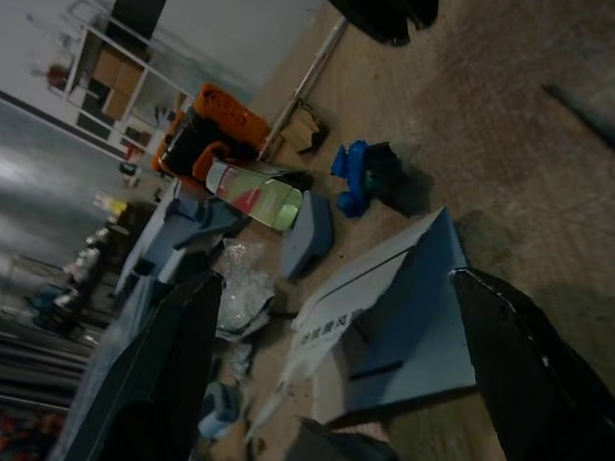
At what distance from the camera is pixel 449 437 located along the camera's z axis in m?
0.112

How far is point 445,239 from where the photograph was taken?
143 millimetres

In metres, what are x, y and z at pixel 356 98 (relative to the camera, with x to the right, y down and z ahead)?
(0.033, -0.088, 0.265)

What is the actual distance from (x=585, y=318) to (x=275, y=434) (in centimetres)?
13.7

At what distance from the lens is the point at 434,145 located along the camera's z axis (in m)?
0.174

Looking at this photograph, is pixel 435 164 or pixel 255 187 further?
pixel 255 187

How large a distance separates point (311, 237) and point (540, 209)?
0.381 ft

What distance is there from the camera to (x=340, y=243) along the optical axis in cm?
20.8

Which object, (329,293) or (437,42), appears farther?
(437,42)

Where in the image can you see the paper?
(386, 311)

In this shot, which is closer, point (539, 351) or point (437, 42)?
point (539, 351)

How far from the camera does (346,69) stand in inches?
11.95

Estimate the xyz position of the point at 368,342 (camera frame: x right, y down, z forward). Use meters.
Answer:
(0.023, 0.042, 0.150)

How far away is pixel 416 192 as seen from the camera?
0.171m

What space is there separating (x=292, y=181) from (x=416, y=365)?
161 millimetres

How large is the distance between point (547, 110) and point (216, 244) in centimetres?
29.6

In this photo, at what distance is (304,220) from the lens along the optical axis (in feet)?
0.754

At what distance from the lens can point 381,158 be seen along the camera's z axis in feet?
0.618
